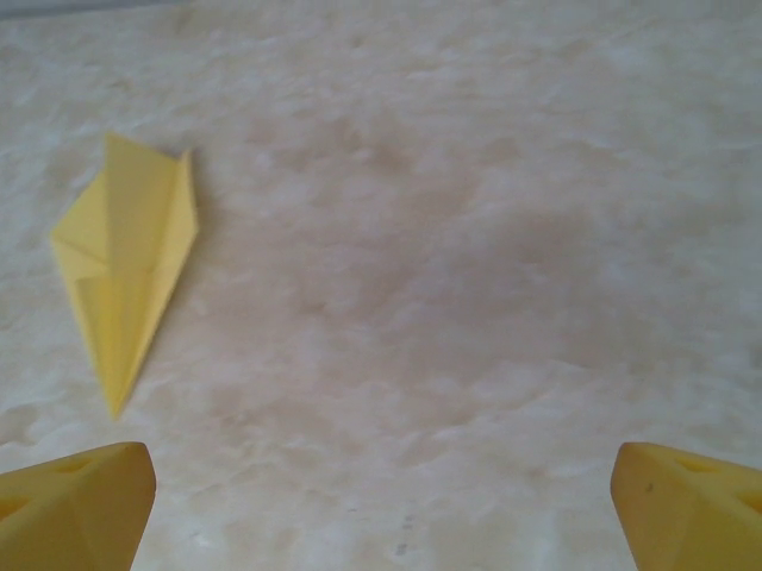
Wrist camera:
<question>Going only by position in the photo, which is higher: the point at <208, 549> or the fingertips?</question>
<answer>The fingertips.</answer>
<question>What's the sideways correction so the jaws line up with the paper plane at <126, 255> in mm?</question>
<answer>175 mm left.</answer>
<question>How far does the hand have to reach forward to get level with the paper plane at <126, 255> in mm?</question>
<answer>231 mm.</answer>
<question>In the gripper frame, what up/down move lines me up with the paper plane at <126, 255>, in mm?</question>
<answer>45 mm down.</answer>
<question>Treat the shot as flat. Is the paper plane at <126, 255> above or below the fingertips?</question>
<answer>Above.</answer>
